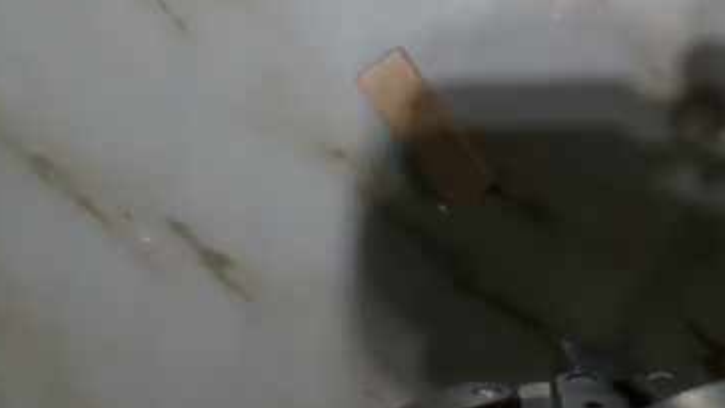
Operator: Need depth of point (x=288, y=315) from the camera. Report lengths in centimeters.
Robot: roughly 45.0cm
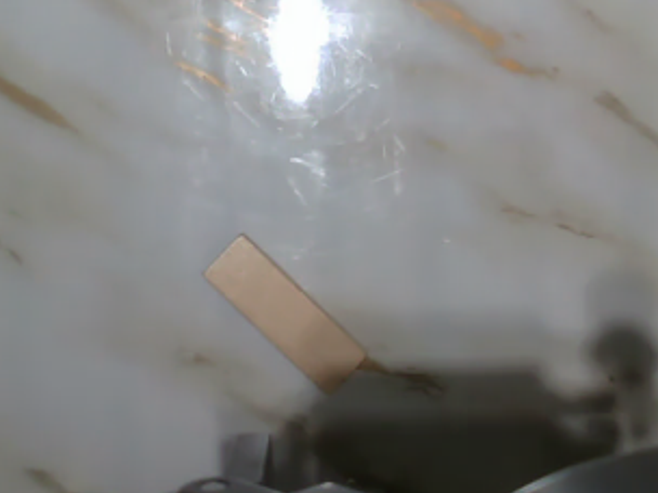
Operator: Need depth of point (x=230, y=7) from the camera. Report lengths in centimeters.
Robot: roughly 42.0cm
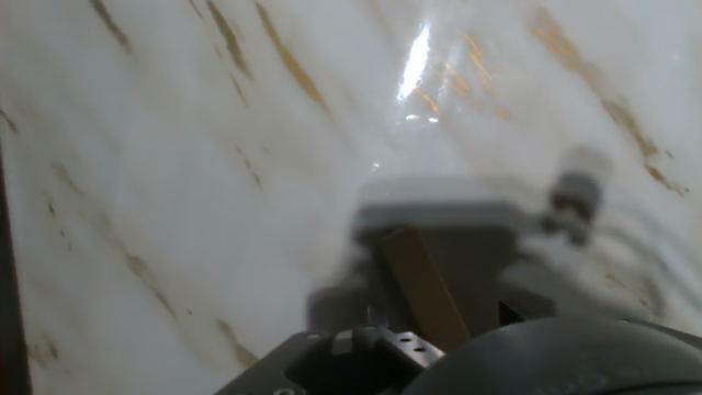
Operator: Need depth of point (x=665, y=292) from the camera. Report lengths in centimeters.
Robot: roughly 28.8cm
